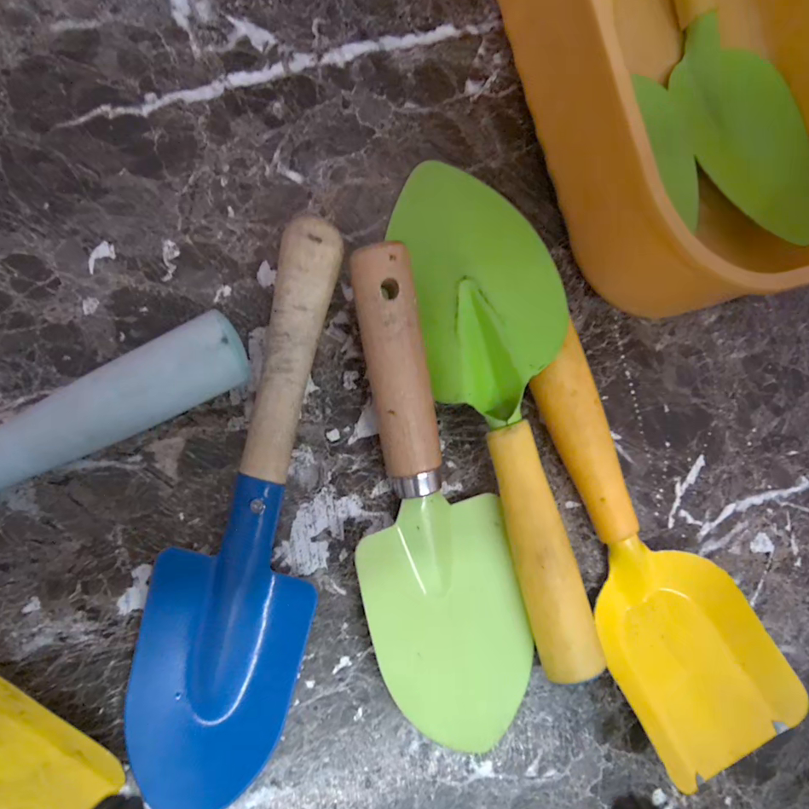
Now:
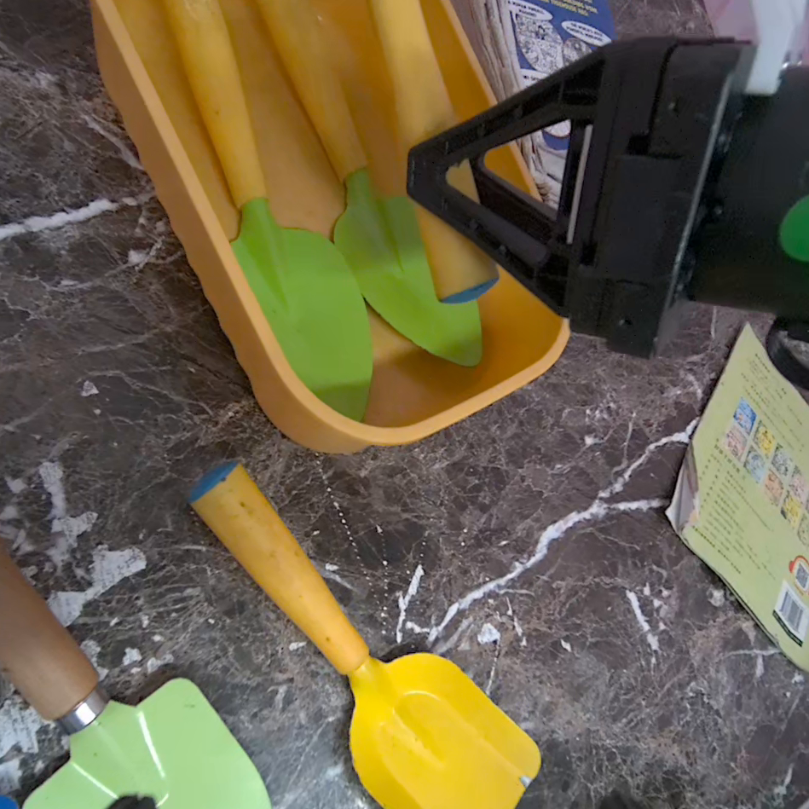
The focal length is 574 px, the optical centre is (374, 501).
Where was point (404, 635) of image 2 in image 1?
[676, 522]
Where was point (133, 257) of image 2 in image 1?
[469, 87]
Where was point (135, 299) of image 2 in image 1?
[466, 130]
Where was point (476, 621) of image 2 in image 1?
[752, 527]
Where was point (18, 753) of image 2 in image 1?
[328, 536]
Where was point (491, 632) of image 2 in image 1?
[765, 543]
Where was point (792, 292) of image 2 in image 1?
moved
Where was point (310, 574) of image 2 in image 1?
[602, 427]
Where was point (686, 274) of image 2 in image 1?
moved
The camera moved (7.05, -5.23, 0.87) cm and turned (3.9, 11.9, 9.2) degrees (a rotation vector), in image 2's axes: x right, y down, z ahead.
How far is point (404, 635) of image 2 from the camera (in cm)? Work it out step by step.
Same point in image 1: (676, 522)
Lens distortion: small
With the camera's turn undone = (676, 522) rotated by (-3.9, -11.9, -9.2) degrees = (540, 522)
Shift in x = 540 − 404 = 136 px
Pixels from centre = 540 − 374 = 166 px
Depth = (focal length × move right − pixels from centre × move ahead) ÷ shift = (574 × 7.05 − 166 × 0.87) ÷ 136 = (4046.7 − 144.42) ÷ 136 = 3902.28 ÷ 136 = 28.7 cm
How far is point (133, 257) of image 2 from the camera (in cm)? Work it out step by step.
Same point in image 1: (469, 87)
Lens distortion: small, but non-square pixels can throw off triangulation
Depth ≈ 26.0 cm
